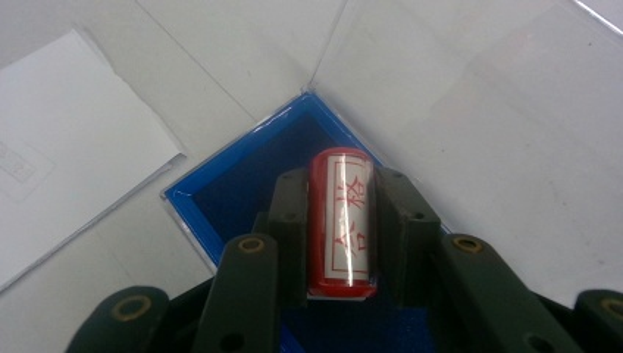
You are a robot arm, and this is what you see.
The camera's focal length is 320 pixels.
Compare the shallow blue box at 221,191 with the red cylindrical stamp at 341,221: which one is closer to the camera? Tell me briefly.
Looks like the red cylindrical stamp.

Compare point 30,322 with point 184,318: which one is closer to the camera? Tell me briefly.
Looks like point 184,318.

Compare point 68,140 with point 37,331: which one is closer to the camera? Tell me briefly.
Looks like point 37,331.

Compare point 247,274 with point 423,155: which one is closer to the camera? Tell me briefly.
Looks like point 247,274.

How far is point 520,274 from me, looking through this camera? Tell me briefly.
145 millimeters, roughly.

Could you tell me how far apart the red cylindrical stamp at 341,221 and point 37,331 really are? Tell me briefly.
~140 millimeters

